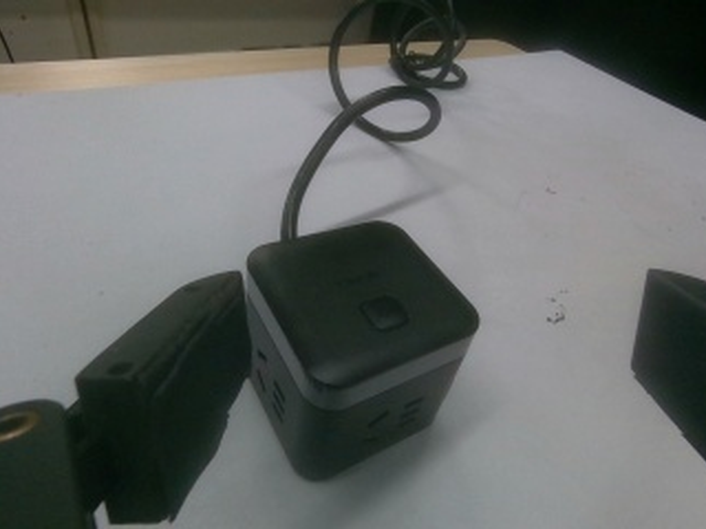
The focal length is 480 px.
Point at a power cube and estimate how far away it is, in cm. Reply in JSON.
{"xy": [358, 342], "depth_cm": 13.4}
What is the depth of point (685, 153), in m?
0.45
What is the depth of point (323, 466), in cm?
15.5
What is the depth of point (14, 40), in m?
1.11
